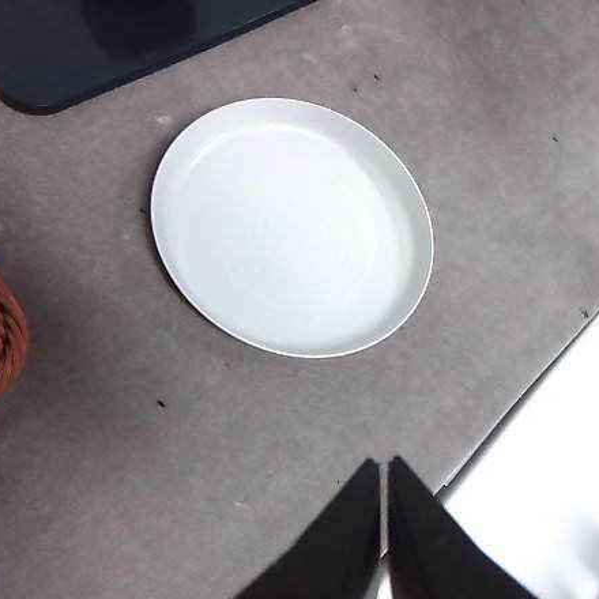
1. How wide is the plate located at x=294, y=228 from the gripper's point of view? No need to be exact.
0.19 m
